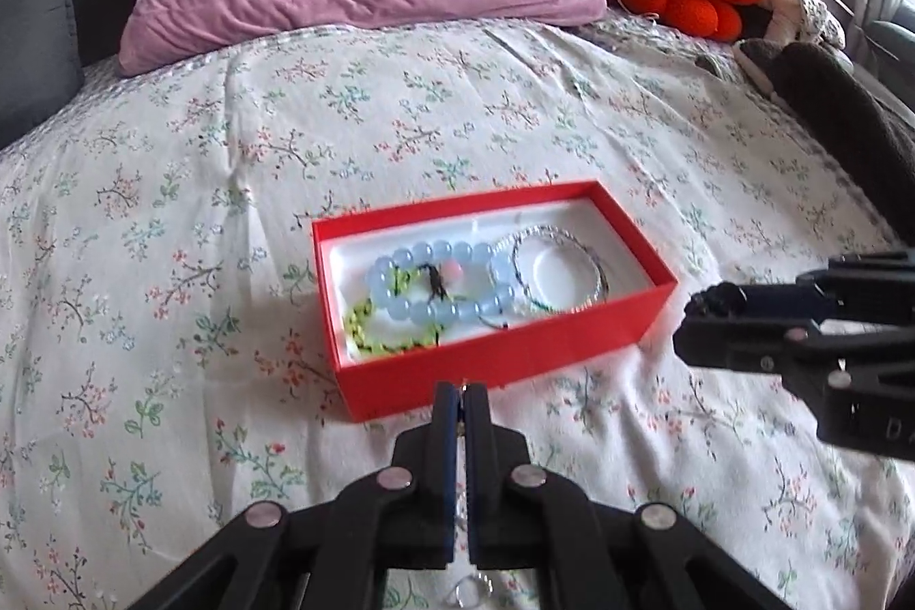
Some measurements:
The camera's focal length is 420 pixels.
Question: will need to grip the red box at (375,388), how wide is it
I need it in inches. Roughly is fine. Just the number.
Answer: 4

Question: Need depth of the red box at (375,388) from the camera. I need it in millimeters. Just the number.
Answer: 178

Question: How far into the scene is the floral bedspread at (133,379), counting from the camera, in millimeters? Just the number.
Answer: 188

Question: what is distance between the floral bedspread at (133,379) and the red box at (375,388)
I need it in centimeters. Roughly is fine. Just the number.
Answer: 16

